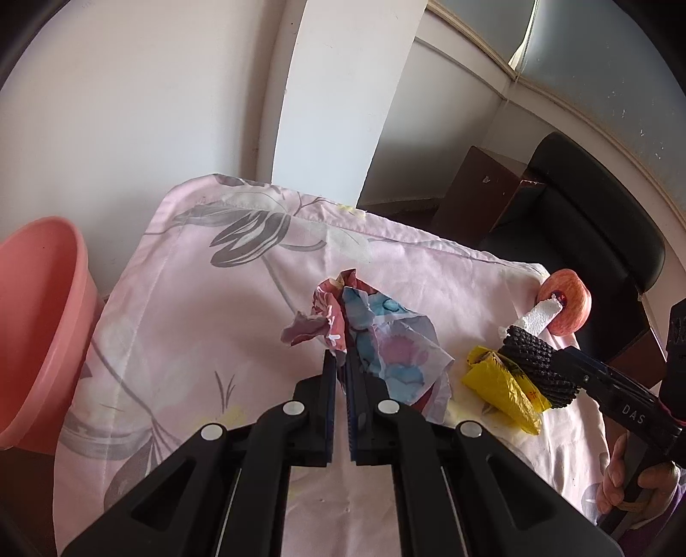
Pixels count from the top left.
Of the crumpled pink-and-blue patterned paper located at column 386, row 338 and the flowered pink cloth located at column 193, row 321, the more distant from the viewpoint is the flowered pink cloth.
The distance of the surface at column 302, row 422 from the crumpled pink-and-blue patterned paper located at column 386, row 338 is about 7 cm.
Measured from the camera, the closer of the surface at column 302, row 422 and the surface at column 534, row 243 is the surface at column 302, row 422.
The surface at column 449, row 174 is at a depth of 130 cm.
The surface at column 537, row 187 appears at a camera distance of 69 cm.
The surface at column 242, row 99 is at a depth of 42 cm.
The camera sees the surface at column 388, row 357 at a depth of 13 cm.
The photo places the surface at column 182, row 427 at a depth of 12 cm.
